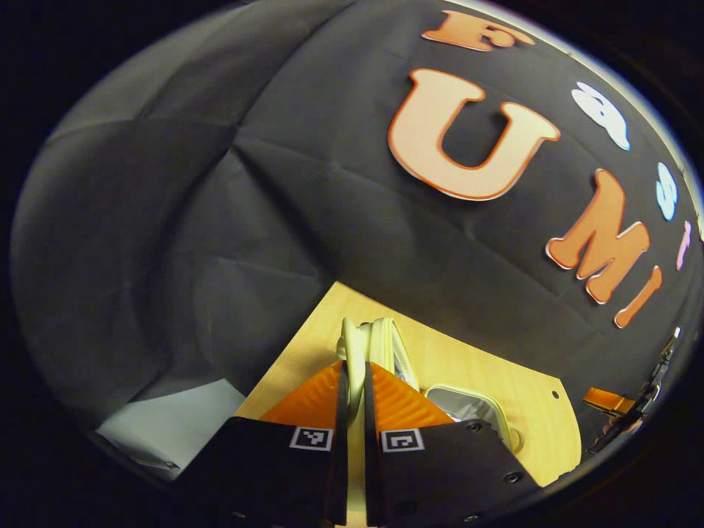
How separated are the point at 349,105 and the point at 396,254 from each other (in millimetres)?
412

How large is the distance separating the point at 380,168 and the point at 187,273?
590 mm

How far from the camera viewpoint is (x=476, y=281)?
524 millimetres

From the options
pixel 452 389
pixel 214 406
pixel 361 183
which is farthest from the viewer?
pixel 214 406

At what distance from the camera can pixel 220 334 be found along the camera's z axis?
2.183ft

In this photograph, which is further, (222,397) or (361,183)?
(222,397)

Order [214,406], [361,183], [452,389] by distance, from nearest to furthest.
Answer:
[452,389] → [361,183] → [214,406]

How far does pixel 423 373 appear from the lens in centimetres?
48.7

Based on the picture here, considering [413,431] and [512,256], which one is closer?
[413,431]

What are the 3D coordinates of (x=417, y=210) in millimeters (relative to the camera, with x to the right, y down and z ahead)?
(142, -133, 482)

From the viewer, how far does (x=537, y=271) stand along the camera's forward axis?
0.446 metres

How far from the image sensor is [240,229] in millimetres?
572

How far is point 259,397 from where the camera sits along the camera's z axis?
0.945 feet

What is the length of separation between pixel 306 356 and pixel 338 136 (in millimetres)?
525

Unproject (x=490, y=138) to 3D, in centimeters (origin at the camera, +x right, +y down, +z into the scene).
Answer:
(27.4, -28.8, 34.7)

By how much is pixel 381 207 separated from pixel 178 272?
572mm

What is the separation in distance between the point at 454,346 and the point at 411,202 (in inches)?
19.57

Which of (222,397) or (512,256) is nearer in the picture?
(512,256)

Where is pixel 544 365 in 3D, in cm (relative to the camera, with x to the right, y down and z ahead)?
(72.5, 43.5, 58.0)

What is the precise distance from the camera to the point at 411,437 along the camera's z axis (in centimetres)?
5.9

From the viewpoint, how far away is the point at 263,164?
515mm

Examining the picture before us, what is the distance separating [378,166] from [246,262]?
1.483 feet

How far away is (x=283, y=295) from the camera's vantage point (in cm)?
68.3
